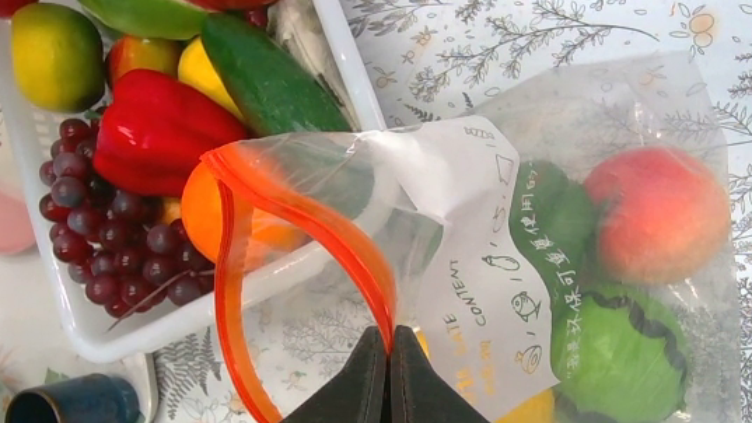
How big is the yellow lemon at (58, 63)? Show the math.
Real size ≈ 7.1 cm
Opposite edges: (58, 4), (58, 111)
Size in the image = 111 - 4 = 107 px
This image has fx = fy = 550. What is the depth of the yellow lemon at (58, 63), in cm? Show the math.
Depth = focal length · real size / size in the image = 550 · 7.1 / 107 = 36.5 cm
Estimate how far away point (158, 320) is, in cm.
34.1
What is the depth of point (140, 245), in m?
0.361
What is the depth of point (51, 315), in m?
0.519
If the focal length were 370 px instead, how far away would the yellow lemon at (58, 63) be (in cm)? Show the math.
Depth = focal length · real size / size in the image = 370 · 7.1 / 107 = 24.6 cm
